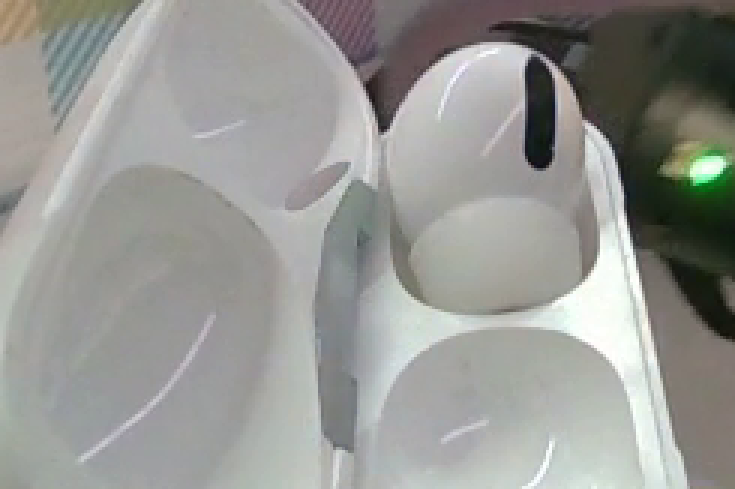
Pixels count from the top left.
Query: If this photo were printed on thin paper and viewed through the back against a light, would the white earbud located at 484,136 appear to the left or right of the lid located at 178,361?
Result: Left.
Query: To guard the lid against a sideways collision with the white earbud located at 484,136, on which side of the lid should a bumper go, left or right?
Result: Right.
